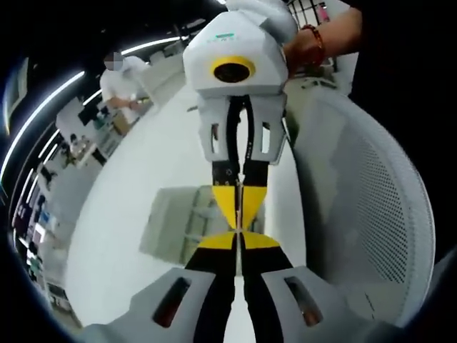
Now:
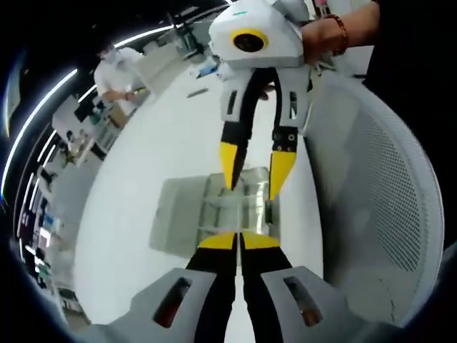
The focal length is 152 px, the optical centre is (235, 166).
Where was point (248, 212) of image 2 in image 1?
hidden
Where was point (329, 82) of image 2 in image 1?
[317, 97]
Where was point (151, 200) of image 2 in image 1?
[145, 207]
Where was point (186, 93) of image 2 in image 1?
[186, 106]
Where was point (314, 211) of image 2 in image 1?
[299, 225]
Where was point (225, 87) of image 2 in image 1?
moved
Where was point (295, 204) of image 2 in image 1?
[281, 217]
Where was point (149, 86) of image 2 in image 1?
[152, 96]
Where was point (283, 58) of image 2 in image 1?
moved
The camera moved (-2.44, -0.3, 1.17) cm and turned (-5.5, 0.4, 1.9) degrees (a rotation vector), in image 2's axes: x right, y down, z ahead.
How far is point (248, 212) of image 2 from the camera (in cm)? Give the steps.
Same point in image 1: hidden, so can't triangulate
Estimated depth ~ 27.1 cm
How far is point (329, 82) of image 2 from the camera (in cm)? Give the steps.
Same point in image 1: (317, 97)
Lens distortion: too large to triangulate
Estimated depth ~ 20.5 cm
